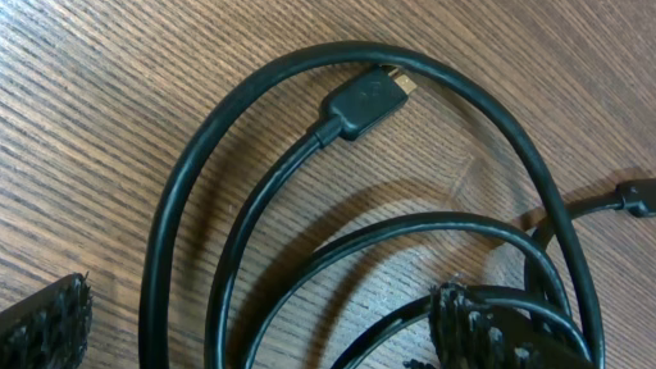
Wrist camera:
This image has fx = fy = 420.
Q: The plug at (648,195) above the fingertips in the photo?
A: Yes.
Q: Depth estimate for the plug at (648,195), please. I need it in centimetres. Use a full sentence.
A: The camera is separated from the plug at (648,195) by 17.0 cm.
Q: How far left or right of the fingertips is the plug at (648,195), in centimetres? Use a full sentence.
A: I need to move sideways to line up with the plug at (648,195), and the move is 15.8 cm right.
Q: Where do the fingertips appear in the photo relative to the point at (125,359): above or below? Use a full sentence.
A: In the photo, the fingertips are above the point at (125,359).
